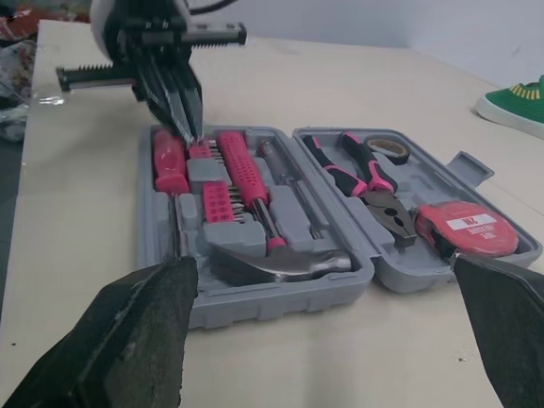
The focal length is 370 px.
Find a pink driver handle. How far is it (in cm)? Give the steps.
Pixel: (246, 175)
Endpoints: (230, 174), (256, 163)
Span in the image = √((256 − 230)² + (174 − 163)²) = 28 px
Actual span ≈ 2.1 cm
Depth = focal length × actual span ÷ span in the image = 370 × 2.1 ÷ 28 = 27.8 cm
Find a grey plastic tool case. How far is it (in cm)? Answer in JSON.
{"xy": [342, 224], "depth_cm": 23.1}
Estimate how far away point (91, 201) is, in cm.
23.7
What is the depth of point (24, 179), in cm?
24.6
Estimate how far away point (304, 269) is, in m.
0.20
